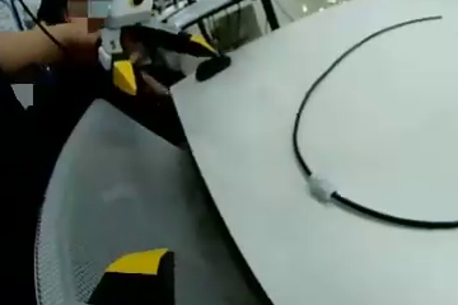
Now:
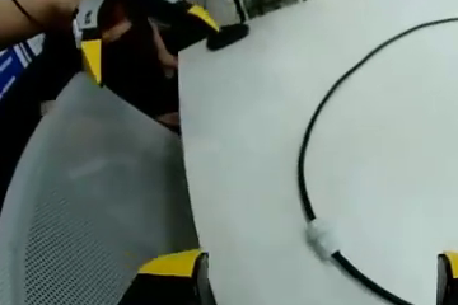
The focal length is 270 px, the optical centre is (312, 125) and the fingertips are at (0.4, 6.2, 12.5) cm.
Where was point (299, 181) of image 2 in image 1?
[296, 156]
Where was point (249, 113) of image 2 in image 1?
[245, 120]
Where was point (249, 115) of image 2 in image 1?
[245, 121]
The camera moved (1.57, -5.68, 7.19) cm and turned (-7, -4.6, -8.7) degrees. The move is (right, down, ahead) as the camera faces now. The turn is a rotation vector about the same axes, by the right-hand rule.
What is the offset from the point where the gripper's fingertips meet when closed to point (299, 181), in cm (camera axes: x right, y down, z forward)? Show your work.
Same point in image 1: (296, 156)
Lens distortion: small
Corrected for the turn = (296, 156) rotated by (7, 4.6, 8.7) degrees = (316, 122)
Shift in y = 122 - 181 = -59 px
Pixels from centre = 122 - 125 = -3 px
Depth = (focal length · move down - pixels from centre · move ahead) / shift = (270 · (-5.68) - (-3) · 7.19) / (-59) = (-1533.6 - (-21.57)) / (-59) = -1512.03 / (-59) = 25.6 cm
Right of the camera = (x - centre x) · depth / focal length = (299 - 312) · 25.6 / 270 = -1.2 cm
Down from the camera = (y - centre y) · depth / focal length = (181 - 125) · 25.6 / 270 = 5.3 cm
Offset = (right, down, depth) - fingertips = (-1.2, 5.3, 25.6) - (0.4, 6.2, 12.5) = (-1.6, -0.9, 13.1) cm
Would closing now pinch that exact spot? no
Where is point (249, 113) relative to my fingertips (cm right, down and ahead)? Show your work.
Same point in image 1: (245, 120)
Lens distortion: small
Corrected for the turn = (245, 120) rotated by (7, 4.6, 8.7) degrees = (271, 79)
Shift in y = 79 - 113 = -34 px
Pixels from centre = 79 - 125 = -46 px
Depth = (focal length · move down - pixels from centre · move ahead) / shift = (270 · (-5.68) - (-46) · 7.19) / (-34) = (-1533.6 - (-330.74)) / (-34) = -1202.86 / (-34) = 35.4 cm
Right of the camera = (x - centre x) · depth / focal length = (249 - 312) · 35.4 / 270 = -8.3 cm
Down from the camera = (y - centre y) · depth / focal length = (113 - 125) · 35.4 / 270 = -1.6 cm
Offset = (right, down, depth) - fingertips = (-8.3, -1.6, 35.4) - (0.4, 6.2, 12.5) = (-8.7, -7.8, 22.9) cm
Would closing now pinch that exact spot? no
